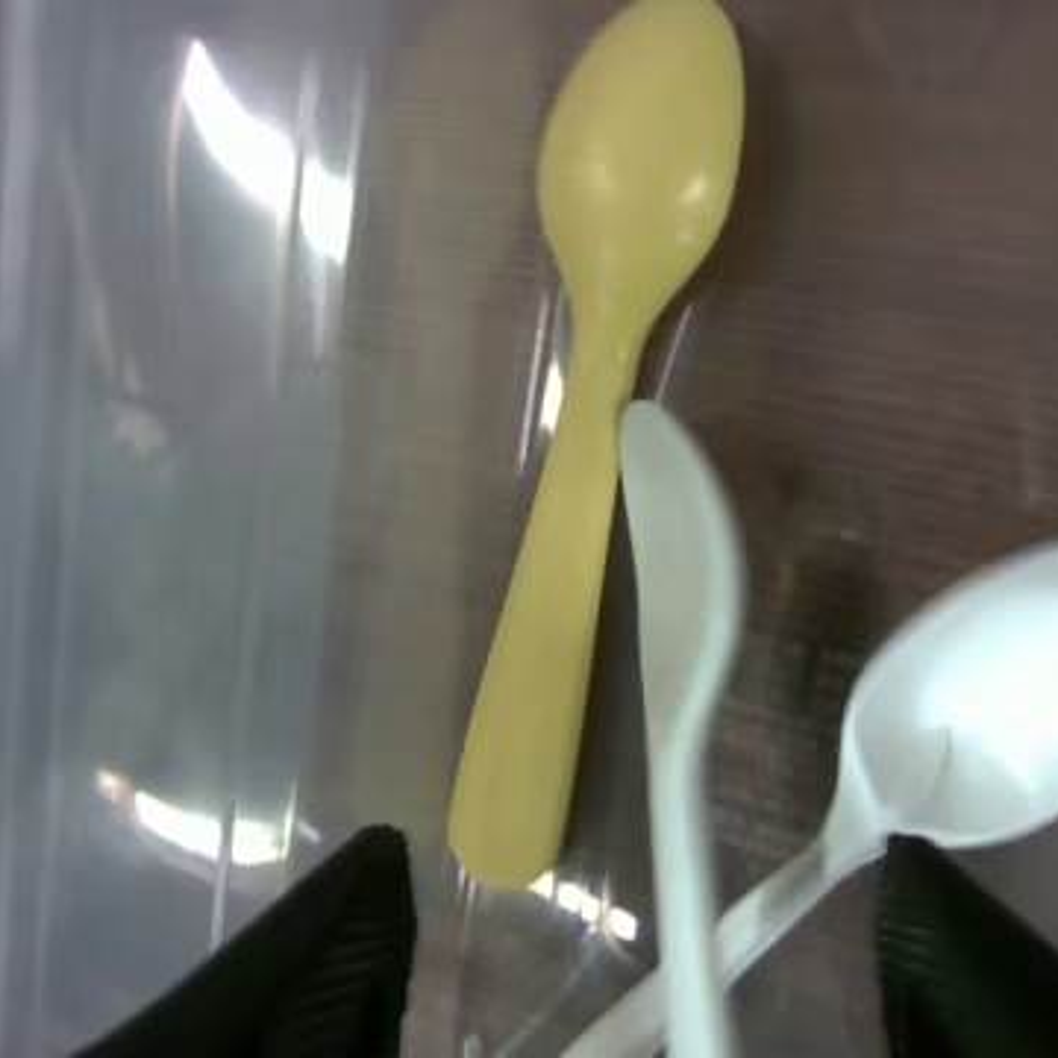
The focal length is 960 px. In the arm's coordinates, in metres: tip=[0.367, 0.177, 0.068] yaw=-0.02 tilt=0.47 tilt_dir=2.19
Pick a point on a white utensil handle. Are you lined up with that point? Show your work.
White utensil handle: at (747, 927)
Spot straight below the gripper: (769, 700)
Gap right in the image ≈ -0.001 m
Gap up in the image ≈ -0.039 m
Image right, in the arm's axes = (cos(yaw), sin(yaw)) = (cos(-0.02), sin(-0.02)) = (1.000, -0.020)
Image up, in the arm's axes = (-sin(yaw), cos(yaw)) = (0.020, 1.000)
Move = gap right × image right + gap up × image up = -0.001 × (1.000, -0.020) + (-0.039) × (0.020, 1.000) = (-0.002, -0.039) m
Target = tip + move = (0.367, 0.177) + (-0.002, -0.039) = (0.365, 0.138) m
Length of the move = √((-0.002)² + (-0.039)²) = 0.039 m
Lined up (within 0.02 m)? 0.039 ≥ 0.02, so no
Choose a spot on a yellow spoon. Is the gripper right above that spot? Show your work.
Yellow spoon: at (642, 142)
Spot straight below the gripper: (769, 700)
Gap right in the image ≈ -0.020 m
Gap up in the image ≈ 0.094 m
Image right, in the arm's axes = (cos(yaw), sin(yaw)) = (cos(-0.02), sin(-0.02)) = (1.000, -0.020)
Image up, in the arm's axes = (-sin(yaw), cos(yaw)) = (0.020, 1.000)
Move = gap right × image right + gap up × image up = -0.020 × (1.000, -0.020) + 0.094 × (0.020, 1.000) = (-0.018, 0.094) m
Target = tip + move = (0.367, 0.177) + (-0.018, 0.094) = (0.349, 0.271) m
Length of the move = √((-0.018)² + 0.094²) = 0.096 m
Lined up (within 0.02 m)? 0.096 ≥ 0.02, so no
